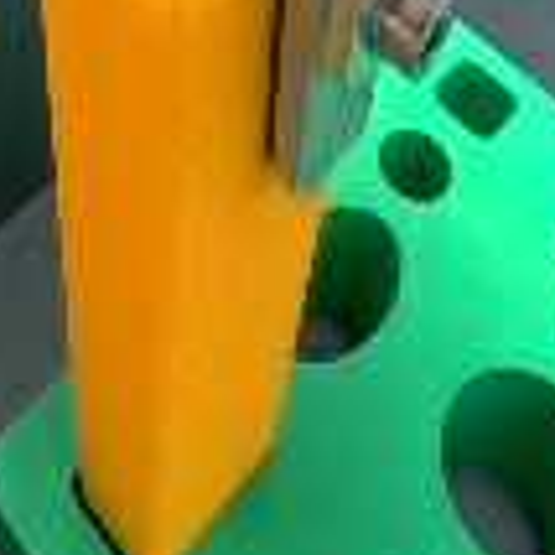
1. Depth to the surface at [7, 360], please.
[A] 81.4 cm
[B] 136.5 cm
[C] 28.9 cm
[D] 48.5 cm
[C]
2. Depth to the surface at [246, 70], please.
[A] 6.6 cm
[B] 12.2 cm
[B]
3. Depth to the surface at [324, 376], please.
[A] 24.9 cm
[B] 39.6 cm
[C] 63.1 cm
[A]
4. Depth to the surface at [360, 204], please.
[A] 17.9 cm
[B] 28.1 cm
[B]
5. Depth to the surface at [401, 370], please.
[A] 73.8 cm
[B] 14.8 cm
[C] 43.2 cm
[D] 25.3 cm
[D]
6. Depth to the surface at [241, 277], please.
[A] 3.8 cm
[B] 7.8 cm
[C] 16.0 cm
[C]
